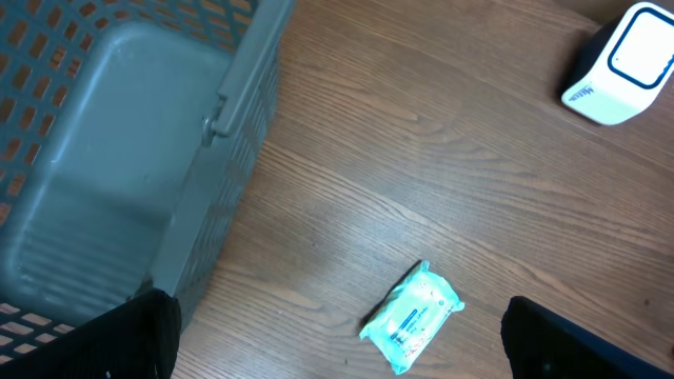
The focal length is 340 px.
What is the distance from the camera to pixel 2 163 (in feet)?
1.18

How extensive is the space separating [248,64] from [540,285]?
0.47m

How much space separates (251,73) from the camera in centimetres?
19.8

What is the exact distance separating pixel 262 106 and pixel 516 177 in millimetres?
355

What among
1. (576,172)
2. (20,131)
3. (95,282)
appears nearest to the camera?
(20,131)

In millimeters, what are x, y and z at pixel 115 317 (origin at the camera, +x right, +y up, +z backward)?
(-49, -28, -75)

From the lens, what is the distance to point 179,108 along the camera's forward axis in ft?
1.44

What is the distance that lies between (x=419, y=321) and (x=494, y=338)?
11.5cm

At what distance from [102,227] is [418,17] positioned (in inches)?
19.87

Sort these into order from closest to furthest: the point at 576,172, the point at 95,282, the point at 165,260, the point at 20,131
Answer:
the point at 165,260
the point at 20,131
the point at 95,282
the point at 576,172

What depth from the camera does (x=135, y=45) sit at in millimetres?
444

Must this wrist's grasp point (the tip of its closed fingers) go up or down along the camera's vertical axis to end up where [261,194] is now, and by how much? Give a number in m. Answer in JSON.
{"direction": "up", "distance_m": 0.029}

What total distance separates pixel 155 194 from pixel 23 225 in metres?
0.15

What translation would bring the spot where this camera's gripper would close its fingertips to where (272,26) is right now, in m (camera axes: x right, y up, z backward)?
(-0.039, 0.131, -0.107)

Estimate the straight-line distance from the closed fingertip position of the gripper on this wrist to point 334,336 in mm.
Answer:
372

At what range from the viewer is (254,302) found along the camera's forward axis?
1.419 feet

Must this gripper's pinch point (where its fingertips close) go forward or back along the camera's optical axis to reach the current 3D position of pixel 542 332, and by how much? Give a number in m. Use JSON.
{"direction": "back", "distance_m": 0.017}

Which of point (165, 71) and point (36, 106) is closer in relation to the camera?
point (36, 106)

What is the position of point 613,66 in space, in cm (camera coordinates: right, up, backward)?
(34.2, 15.5, -42.2)

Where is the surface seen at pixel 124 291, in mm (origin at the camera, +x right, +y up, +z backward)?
(-260, -122, -412)

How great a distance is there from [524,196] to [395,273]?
21.0cm

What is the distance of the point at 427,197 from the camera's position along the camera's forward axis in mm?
461

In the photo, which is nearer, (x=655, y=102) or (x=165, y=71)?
(x=165, y=71)

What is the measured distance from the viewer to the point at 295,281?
1.438ft

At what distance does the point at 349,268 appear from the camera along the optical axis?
1.459 feet

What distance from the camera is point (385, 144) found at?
1.522 feet

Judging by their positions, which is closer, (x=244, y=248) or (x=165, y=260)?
(x=165, y=260)
